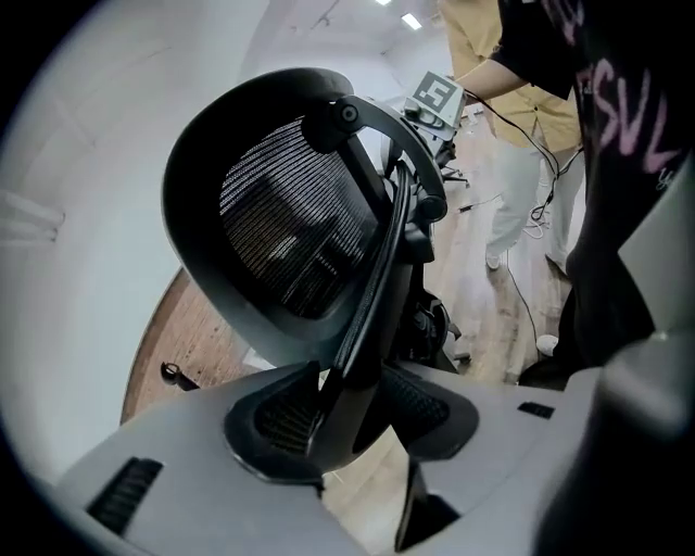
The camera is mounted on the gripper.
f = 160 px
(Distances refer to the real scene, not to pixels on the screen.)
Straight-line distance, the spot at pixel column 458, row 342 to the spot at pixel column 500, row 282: 0.51 meters.
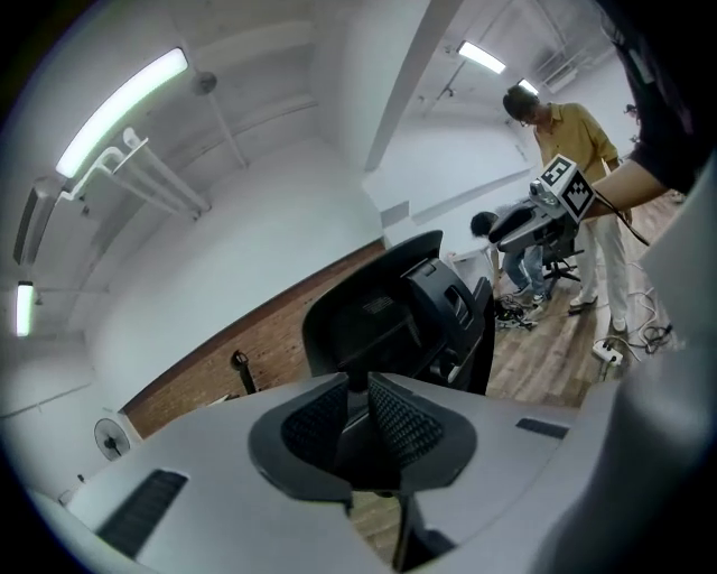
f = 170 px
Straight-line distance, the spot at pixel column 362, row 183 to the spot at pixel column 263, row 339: 2.11 meters.
